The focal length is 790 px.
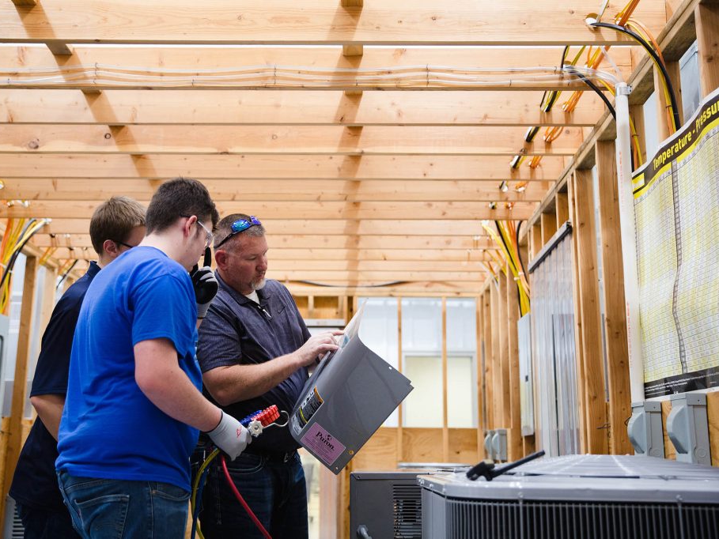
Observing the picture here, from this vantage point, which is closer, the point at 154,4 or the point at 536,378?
the point at 154,4

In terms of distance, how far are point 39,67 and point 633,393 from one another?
2.91 metres

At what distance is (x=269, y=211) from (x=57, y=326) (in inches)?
138

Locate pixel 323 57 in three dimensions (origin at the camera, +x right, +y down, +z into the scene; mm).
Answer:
(-169, -987, 3671)

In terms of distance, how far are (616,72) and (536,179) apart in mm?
1470

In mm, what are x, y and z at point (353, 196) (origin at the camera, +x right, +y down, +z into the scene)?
(-44, -506, 5469)

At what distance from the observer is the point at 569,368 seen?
4478 millimetres

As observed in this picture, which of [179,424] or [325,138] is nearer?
[179,424]

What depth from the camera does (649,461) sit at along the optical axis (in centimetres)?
187

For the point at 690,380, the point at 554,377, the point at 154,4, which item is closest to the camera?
the point at 690,380

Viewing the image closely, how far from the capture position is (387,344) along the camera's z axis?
10.4 m

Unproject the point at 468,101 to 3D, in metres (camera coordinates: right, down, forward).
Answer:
(0.57, -0.88, 4.17)

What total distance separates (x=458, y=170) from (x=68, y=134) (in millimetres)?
2367

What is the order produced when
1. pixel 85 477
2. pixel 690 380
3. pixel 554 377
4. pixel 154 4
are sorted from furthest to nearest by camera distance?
pixel 554 377 > pixel 154 4 > pixel 690 380 > pixel 85 477

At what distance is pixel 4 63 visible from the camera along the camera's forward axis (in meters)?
3.65

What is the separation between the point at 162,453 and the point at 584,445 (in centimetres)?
284

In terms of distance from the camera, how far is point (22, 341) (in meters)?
6.57

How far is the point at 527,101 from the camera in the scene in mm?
4140

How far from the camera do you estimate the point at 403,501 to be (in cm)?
309

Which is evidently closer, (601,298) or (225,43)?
(225,43)

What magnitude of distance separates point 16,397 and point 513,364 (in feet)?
13.5

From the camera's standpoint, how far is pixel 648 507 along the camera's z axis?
1.48m

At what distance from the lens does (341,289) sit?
8287 mm
